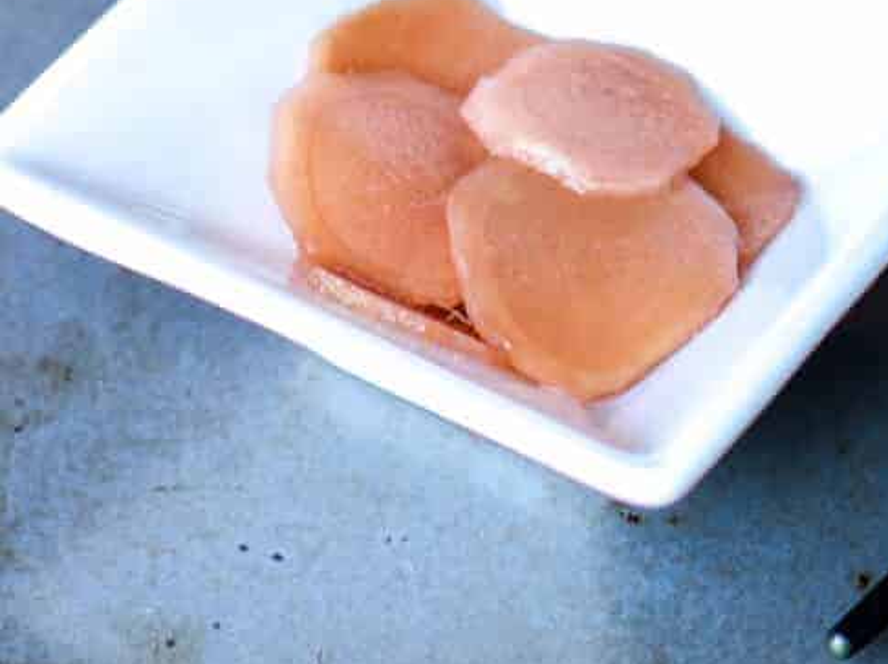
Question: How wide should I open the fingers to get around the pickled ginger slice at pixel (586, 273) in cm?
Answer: Approximately 2.7 cm

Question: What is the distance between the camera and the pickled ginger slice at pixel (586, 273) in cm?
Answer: Approximately 47.4 cm

